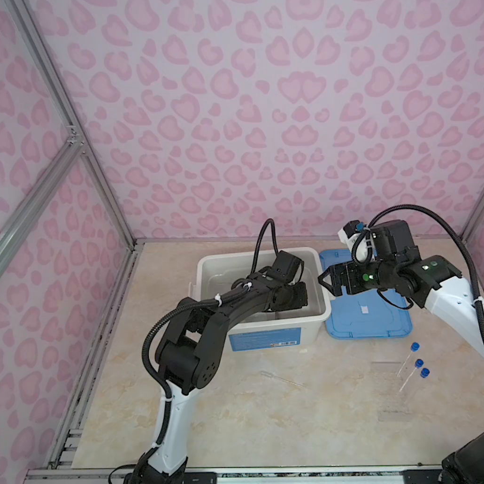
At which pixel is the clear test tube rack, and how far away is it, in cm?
(407, 378), 83.2 cm
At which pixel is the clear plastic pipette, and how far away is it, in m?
(264, 372), 0.924 m
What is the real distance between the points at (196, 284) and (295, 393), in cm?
37.4
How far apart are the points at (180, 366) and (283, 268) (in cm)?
34.3
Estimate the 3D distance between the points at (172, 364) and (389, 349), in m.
0.63
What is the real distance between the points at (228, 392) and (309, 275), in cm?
38.3
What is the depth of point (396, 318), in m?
1.02
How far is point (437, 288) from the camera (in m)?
0.54
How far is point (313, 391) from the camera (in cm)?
89.4
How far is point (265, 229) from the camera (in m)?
0.82
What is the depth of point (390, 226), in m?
0.61
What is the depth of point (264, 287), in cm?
72.8
